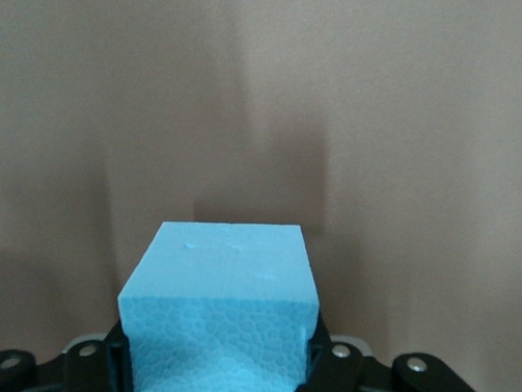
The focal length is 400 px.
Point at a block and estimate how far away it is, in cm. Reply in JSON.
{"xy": [218, 304], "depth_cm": 11.4}
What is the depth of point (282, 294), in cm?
11.7
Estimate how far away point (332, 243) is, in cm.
18.7
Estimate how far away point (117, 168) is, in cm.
18.0
